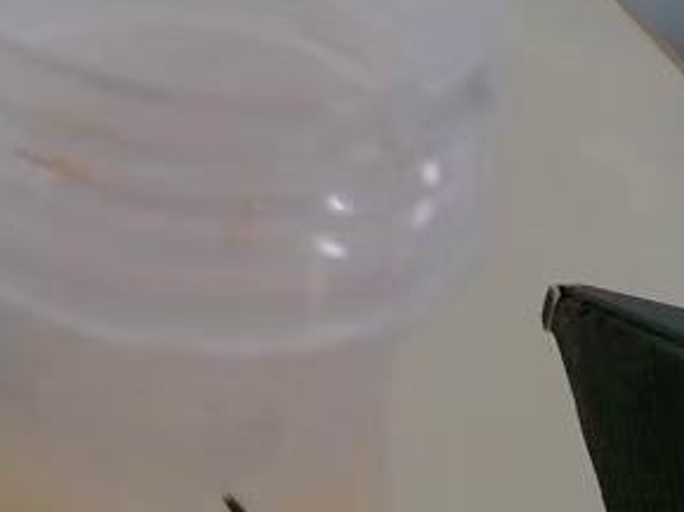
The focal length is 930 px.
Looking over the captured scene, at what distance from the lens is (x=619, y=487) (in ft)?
0.308

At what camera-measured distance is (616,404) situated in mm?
95

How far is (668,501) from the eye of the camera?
0.085 m

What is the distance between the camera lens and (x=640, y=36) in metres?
0.484

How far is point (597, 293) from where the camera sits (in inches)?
3.98

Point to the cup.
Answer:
(204,104)

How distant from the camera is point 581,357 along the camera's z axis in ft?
0.336
